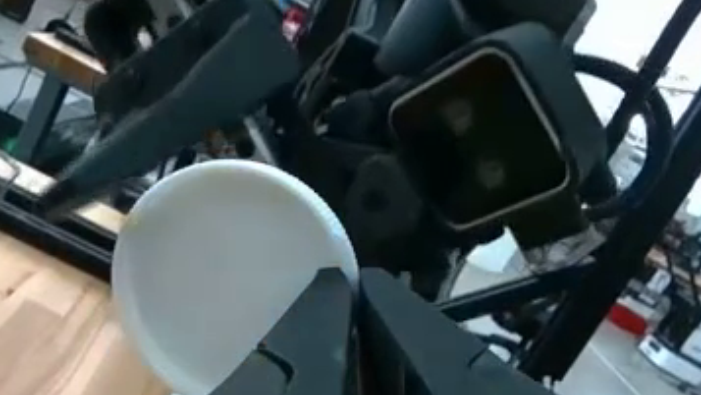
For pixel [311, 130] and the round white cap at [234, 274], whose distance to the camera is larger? pixel [311, 130]
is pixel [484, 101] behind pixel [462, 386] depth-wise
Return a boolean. true
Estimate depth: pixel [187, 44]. 199mm
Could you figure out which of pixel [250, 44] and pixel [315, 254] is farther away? pixel [250, 44]
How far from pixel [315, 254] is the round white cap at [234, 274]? 15mm
